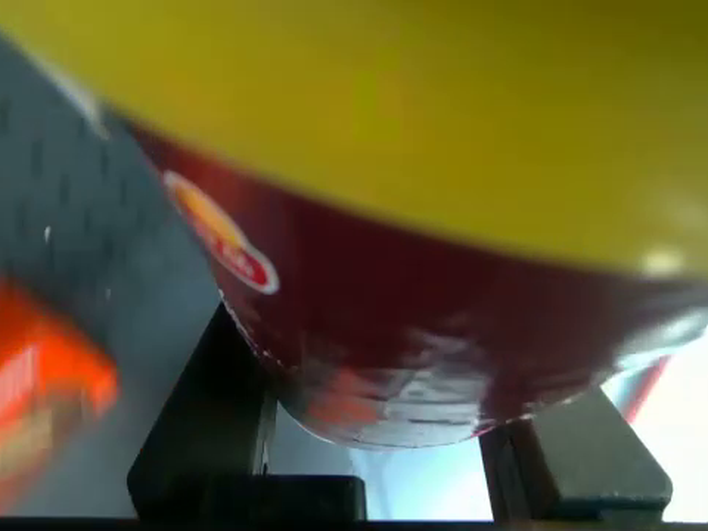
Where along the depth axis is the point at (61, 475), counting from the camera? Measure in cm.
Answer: ~26.0 centimeters.
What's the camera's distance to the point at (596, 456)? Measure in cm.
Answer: ~7.3 centimeters.
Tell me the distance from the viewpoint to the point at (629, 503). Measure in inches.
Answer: ~2.7 inches.
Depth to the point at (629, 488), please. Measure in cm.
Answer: ~6.9 centimeters.
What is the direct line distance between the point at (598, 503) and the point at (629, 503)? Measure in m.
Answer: ~0.004 meters.
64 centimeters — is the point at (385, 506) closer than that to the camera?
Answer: Yes.
